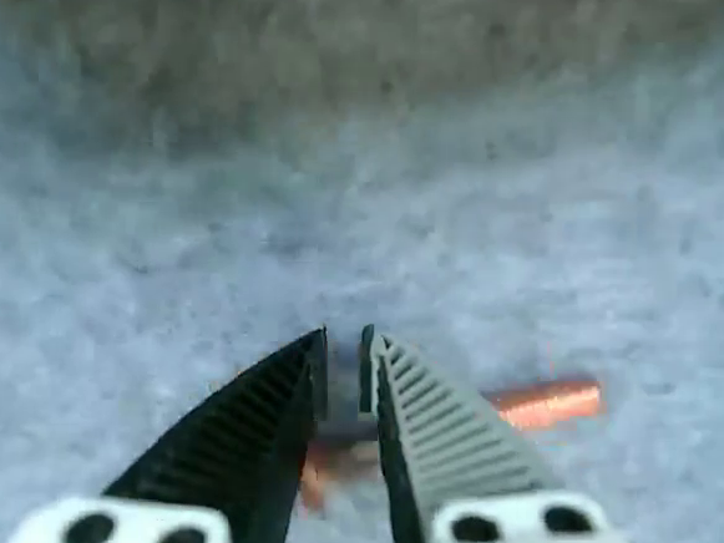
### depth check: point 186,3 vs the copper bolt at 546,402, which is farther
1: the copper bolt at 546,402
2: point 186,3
1

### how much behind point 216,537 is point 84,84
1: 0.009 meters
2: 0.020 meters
2

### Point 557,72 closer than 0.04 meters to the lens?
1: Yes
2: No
2

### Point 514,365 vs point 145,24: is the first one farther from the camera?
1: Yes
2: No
1

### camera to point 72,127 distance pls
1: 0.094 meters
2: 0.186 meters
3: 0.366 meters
1

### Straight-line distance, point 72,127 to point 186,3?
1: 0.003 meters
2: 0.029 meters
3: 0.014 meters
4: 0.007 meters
2

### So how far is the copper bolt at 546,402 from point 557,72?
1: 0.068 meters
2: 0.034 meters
1

